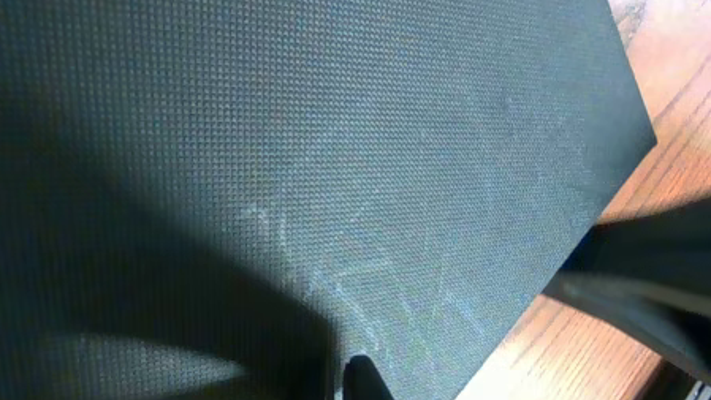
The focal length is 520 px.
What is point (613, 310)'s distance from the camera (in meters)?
0.15

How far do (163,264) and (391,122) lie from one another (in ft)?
0.15

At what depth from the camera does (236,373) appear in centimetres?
8.3

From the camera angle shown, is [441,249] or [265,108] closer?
[265,108]

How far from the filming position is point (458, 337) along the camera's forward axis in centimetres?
11.5

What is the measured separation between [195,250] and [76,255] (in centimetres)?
1.6

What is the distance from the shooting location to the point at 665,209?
13.4 centimetres

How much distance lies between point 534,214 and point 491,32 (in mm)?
43

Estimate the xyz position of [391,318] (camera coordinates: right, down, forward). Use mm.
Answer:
(7, 23, 102)

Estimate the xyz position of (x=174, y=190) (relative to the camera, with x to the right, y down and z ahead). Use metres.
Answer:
(-0.026, -0.001, 0.074)

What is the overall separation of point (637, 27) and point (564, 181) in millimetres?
168

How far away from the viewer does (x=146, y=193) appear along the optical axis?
0.234 feet

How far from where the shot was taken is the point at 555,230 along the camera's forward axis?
0.13 m

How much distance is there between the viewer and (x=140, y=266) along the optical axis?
0.07 m

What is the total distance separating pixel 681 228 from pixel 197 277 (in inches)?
4.59

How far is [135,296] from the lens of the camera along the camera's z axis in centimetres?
7.3

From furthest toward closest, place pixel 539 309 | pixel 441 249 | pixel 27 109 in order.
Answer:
pixel 539 309 > pixel 441 249 > pixel 27 109

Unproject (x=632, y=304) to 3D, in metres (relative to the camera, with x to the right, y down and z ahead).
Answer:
(0.077, 0.029, 0.146)

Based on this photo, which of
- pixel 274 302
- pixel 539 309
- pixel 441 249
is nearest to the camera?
pixel 274 302

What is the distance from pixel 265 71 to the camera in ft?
0.26

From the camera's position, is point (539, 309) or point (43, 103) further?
point (539, 309)

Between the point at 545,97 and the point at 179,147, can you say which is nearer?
the point at 179,147
